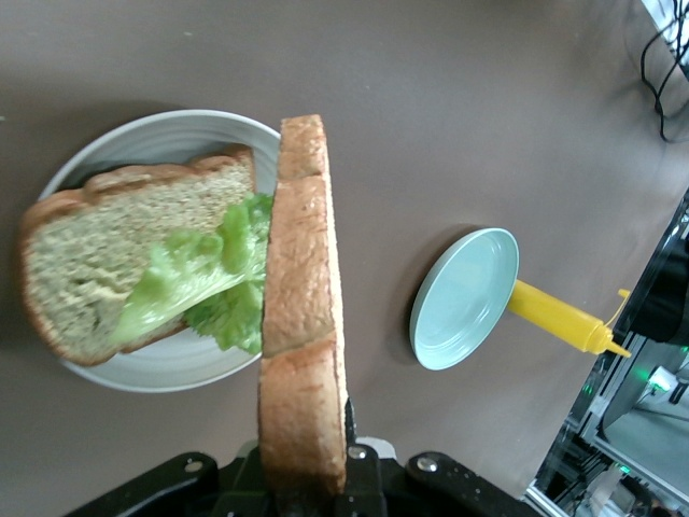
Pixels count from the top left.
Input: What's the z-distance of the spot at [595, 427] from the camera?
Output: 70.4 in
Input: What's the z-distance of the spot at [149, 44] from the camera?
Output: 9.0 in
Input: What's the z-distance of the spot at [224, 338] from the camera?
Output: 11.5 in
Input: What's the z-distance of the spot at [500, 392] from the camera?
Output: 31.9 in
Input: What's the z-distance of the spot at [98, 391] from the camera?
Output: 11.5 in
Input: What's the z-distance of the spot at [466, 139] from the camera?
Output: 17.0 in
